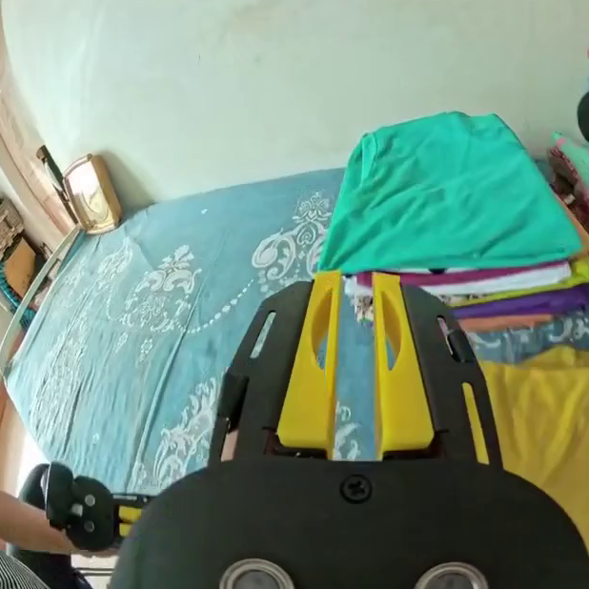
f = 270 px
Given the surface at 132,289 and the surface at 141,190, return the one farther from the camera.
the surface at 141,190

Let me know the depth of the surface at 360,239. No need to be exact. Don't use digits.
fifteen inches

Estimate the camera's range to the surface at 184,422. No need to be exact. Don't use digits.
twenty inches

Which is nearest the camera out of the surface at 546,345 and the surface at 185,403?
the surface at 546,345

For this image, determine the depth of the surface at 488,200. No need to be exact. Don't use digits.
twelve inches

